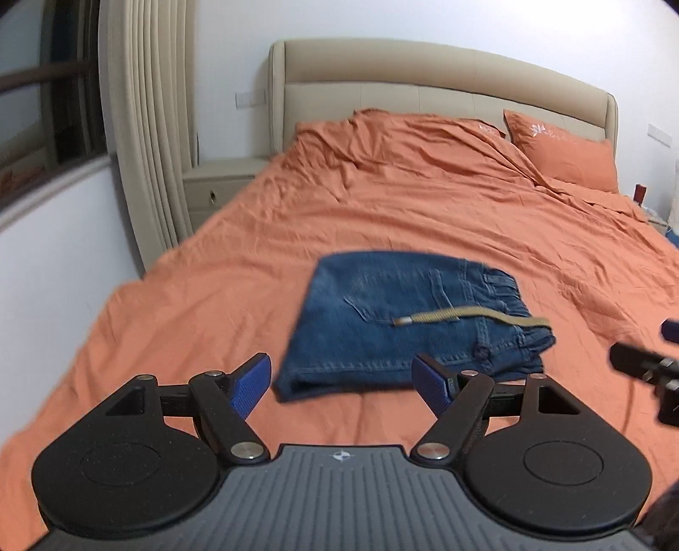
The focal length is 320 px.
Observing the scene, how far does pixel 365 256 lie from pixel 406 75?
120.9 centimetres

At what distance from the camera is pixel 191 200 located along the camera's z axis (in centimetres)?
139.3

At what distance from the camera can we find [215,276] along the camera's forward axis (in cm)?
48.7

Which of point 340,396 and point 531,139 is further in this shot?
point 531,139

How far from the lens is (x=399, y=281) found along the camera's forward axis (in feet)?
1.477

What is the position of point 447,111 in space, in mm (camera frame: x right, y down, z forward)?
(491, -791, 1258)

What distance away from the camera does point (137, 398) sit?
78mm

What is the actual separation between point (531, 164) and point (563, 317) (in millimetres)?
881

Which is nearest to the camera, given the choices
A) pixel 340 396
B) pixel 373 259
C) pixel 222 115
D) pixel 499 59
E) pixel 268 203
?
pixel 340 396

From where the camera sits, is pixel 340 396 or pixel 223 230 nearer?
pixel 340 396

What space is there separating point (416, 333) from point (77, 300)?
4.158 ft

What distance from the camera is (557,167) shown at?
1.095 metres

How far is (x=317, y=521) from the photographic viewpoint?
4.2 cm

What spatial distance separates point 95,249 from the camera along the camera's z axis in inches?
39.96

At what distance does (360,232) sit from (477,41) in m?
1.351

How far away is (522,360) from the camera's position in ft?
1.090

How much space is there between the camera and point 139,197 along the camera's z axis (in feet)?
3.540

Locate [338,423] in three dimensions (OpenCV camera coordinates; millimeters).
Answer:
(-2, 137, 286)

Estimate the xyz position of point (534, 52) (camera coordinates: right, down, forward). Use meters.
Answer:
(1.002, -1.191, 1.082)

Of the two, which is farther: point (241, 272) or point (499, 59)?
point (499, 59)

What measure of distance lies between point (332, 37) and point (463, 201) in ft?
3.523

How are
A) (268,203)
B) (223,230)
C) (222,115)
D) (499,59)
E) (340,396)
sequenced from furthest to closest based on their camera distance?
(222,115)
(499,59)
(268,203)
(223,230)
(340,396)

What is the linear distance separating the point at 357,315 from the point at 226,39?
1.706m
